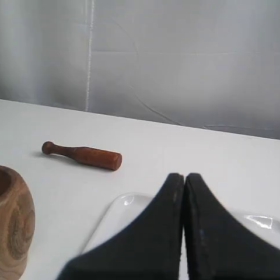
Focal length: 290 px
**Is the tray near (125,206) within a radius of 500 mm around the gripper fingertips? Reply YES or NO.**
YES

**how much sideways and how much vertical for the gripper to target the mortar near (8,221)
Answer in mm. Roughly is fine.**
Left: 151 mm / down: 93 mm

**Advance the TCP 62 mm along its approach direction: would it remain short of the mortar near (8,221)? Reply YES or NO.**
YES

